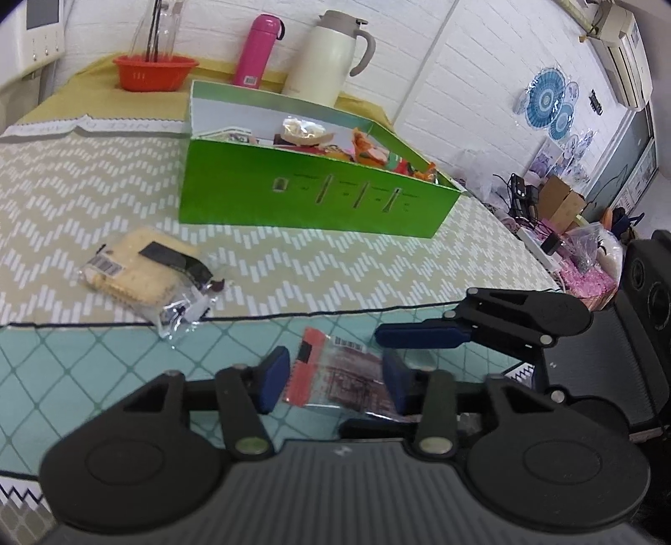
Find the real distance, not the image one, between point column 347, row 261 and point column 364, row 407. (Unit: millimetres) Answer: roughly 130 millimetres
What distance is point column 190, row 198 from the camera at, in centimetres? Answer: roughly 20.1 centimetres
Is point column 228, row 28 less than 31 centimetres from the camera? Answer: no
